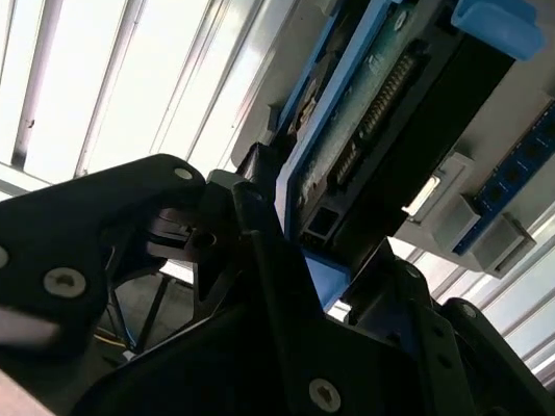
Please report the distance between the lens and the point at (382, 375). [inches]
3.1 in from the camera.
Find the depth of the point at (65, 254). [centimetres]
Roughly 7.0 cm from the viewpoint.
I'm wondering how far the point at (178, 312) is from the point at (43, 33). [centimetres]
It's about 133.5 cm.
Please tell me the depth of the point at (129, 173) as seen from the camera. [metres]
It's roughly 0.097 m from the lens.
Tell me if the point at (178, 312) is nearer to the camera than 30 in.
Nope.
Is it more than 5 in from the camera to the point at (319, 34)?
Yep.
